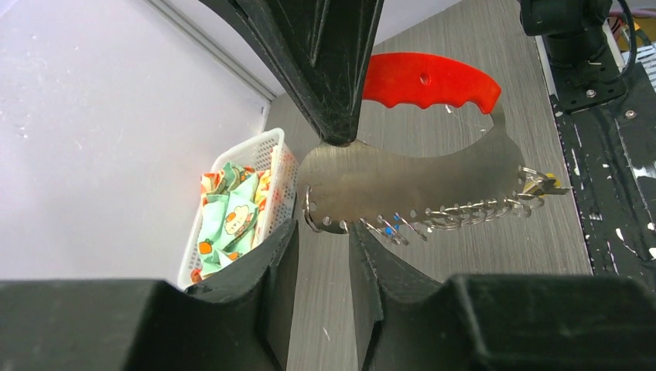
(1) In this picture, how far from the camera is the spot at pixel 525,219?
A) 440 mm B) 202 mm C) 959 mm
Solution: A
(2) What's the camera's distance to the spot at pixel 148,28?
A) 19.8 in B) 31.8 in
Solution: B
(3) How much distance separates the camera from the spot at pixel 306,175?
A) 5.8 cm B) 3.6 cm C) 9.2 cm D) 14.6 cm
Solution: D
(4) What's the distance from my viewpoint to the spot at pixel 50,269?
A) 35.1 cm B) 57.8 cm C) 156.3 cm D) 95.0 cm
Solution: B
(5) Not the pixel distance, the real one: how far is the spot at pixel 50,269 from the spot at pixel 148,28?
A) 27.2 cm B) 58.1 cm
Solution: B
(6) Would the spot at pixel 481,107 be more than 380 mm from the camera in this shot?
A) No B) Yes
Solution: A
